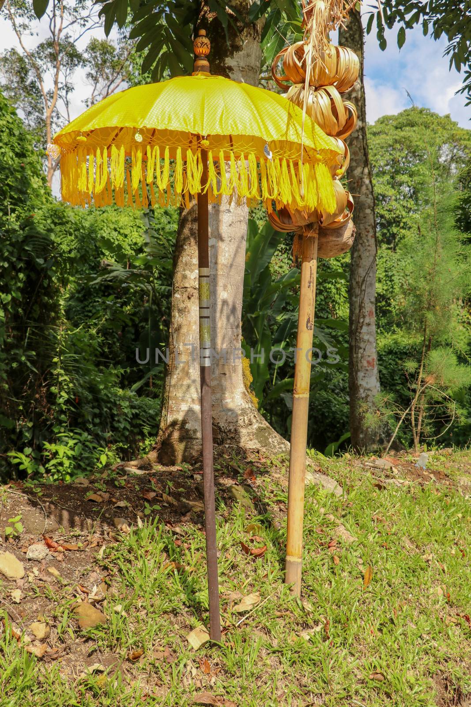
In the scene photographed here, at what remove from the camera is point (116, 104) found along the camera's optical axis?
194 cm

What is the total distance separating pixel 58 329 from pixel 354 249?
2.87 metres

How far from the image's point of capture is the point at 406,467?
449cm

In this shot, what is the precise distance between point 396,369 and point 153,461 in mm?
7024

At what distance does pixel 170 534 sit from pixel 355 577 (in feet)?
3.33

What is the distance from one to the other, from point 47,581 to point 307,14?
2.77m

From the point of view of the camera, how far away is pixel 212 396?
3826mm

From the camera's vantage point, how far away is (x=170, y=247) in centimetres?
776

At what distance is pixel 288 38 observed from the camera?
4.05 meters

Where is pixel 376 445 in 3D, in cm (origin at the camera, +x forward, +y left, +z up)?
(528, -139, -90)

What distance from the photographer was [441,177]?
5.19 meters

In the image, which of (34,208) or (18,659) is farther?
(34,208)

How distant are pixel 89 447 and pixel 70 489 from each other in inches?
84.0

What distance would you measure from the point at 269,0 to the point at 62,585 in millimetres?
3359

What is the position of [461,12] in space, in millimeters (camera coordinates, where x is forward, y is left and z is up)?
(5184, -2177, 3281)

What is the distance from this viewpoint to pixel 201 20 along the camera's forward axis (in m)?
3.52

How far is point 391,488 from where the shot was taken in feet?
12.7

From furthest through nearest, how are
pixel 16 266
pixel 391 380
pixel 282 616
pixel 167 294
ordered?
pixel 391 380 > pixel 167 294 > pixel 16 266 > pixel 282 616

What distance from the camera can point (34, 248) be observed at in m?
4.21

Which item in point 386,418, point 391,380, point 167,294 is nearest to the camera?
point 386,418

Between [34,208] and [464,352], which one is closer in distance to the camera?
[34,208]

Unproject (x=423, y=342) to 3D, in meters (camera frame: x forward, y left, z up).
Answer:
(5.25, -1.84, 0.11)

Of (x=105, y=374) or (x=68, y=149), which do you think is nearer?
(x=68, y=149)
